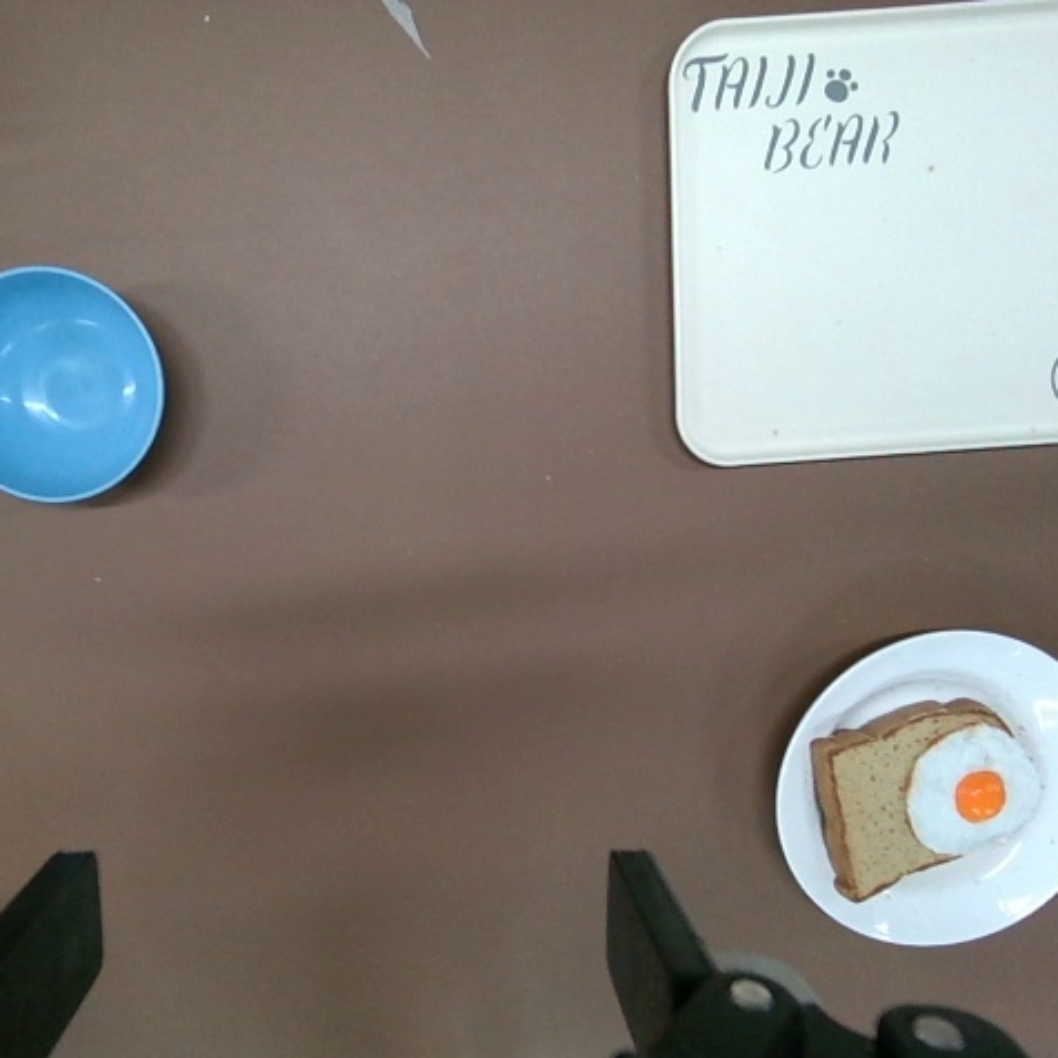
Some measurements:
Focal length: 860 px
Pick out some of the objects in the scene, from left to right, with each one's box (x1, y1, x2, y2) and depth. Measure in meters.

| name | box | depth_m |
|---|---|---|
| bread slice | [811, 698, 1007, 902] | 0.550 |
| fried egg | [907, 725, 1042, 856] | 0.545 |

